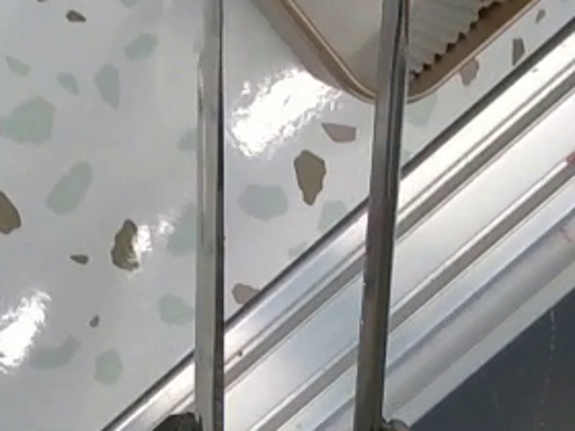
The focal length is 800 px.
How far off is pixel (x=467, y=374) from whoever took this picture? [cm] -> Roughly 33.6 cm from the viewpoint.
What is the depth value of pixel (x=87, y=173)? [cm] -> Close to 29.3 cm.
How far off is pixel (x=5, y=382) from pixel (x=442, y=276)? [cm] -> Approximately 17.7 cm.
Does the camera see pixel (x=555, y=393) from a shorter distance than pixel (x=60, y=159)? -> No.
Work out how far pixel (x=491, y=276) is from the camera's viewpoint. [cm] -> I'd estimate 32.7 cm.
